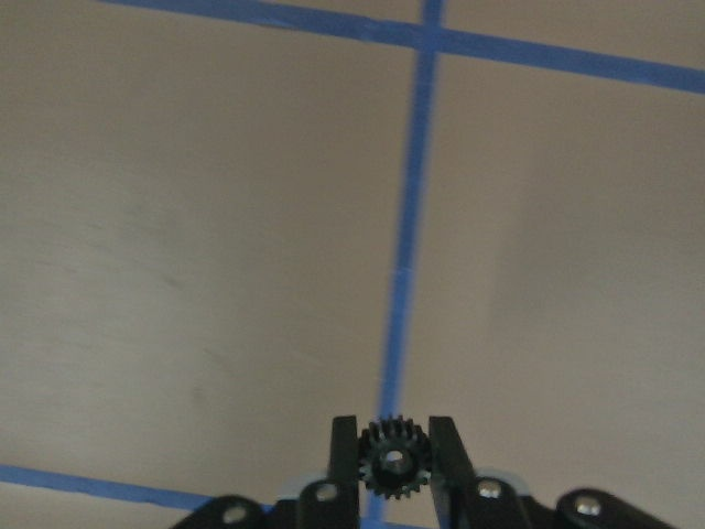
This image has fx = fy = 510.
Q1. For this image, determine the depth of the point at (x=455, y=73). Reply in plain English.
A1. The estimated depth of the point at (x=455, y=73) from the camera is 8.9 inches.

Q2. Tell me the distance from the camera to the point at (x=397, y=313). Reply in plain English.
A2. The camera is separated from the point at (x=397, y=313) by 9.6 inches.

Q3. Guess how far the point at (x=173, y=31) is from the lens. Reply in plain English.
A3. The z-distance from the camera to the point at (x=173, y=31) is 8.8 inches.

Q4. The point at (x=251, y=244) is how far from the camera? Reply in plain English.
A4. The camera is separated from the point at (x=251, y=244) by 9.4 inches.

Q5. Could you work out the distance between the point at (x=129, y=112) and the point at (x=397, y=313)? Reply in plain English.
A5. The 3D distance between the point at (x=129, y=112) and the point at (x=397, y=313) comes to 6.0 inches.

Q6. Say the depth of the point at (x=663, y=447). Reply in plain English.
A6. From the viewpoint of this photo, the point at (x=663, y=447) is 10.0 inches away.

